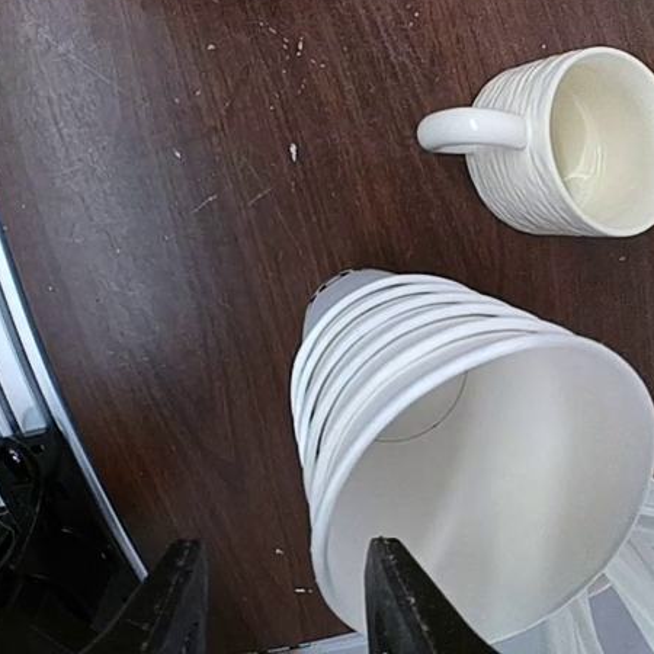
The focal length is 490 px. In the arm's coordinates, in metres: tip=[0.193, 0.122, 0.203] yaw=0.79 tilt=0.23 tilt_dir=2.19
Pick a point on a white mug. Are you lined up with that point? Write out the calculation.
White mug: pixel (568, 138)
Spot straight below the gripper: (270, 333)
Gap right in the image ≈ 0.185 m
Gap up in the image ≈ 0.117 m
Image right, in the arm's axes = (cos(yaw), sin(yaw)) = (cos(0.79), sin(0.79)) = (0.704, 0.710)
Image up, in the arm's axes = (-sin(yaw), cos(yaw)) = (-0.710, 0.704)
Move = gap right × image right + gap up × image up = 0.185 × (0.704, 0.710) + 0.117 × (-0.710, 0.704) = (0.047, 0.214) m
Target = tip + move = (0.193, 0.122) + (0.047, 0.214) = (0.240, 0.336) m
Length of the move = √(0.047² + 0.214²) = 0.219 m
Lined up (within 0.02 m)? 0.219 ≥ 0.02, so no
